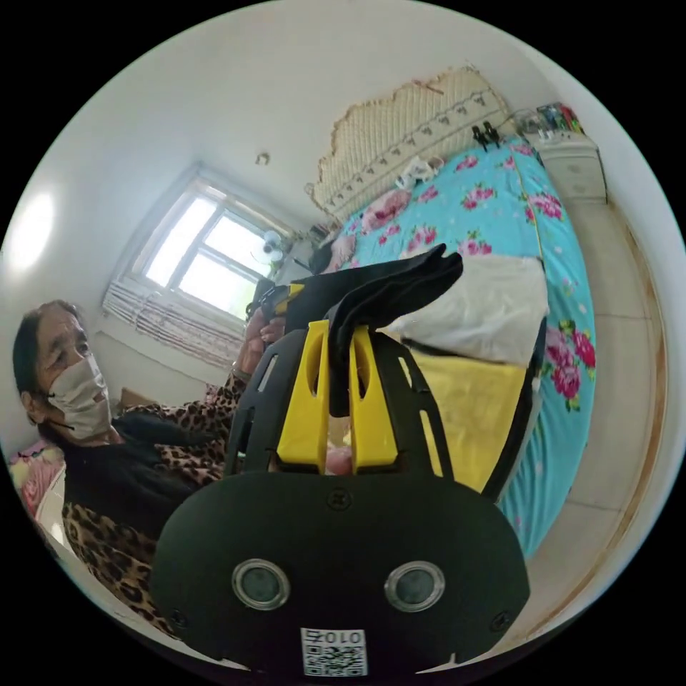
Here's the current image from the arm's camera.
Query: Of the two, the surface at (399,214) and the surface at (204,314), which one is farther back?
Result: surface at (204,314)
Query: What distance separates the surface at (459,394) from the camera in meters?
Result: 0.321
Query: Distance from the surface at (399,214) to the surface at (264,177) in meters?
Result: 1.707
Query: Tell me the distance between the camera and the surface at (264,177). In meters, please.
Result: 1.653
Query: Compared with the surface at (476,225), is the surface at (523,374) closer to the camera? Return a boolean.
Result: True
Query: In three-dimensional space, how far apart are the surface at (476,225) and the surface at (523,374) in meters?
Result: 0.784
